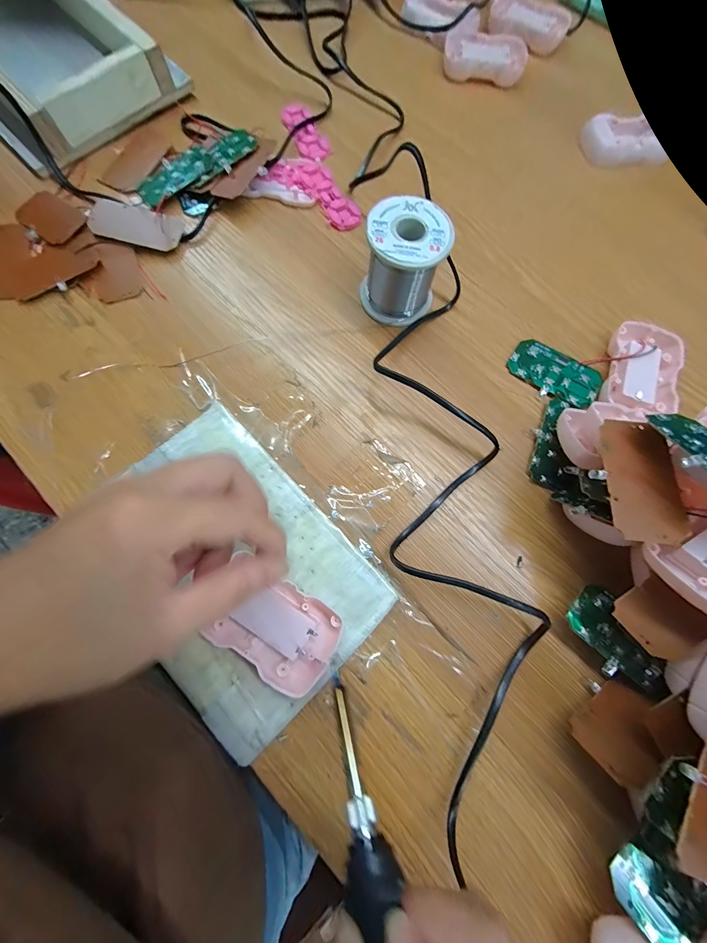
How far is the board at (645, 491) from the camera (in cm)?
19.3
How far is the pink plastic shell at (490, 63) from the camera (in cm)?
37.1
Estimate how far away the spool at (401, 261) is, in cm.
26.7
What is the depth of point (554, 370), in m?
0.277
